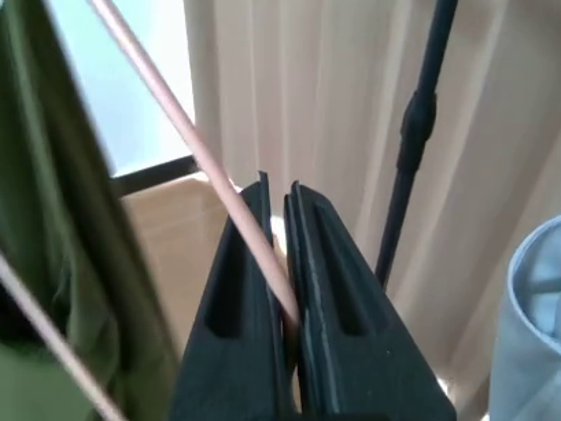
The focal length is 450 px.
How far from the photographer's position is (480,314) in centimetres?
81.6

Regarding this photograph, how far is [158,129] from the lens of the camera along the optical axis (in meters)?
1.72

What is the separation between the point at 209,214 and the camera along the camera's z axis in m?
1.50

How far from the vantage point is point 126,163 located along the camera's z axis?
1730 mm

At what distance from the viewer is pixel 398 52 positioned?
757 millimetres

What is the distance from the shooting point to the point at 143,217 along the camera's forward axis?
1.55 m

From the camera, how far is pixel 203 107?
4.578 feet

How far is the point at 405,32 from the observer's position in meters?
0.72

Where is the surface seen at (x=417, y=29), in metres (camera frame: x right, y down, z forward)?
(0.209, -0.278, 0.705)

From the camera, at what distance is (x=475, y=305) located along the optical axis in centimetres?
81.5
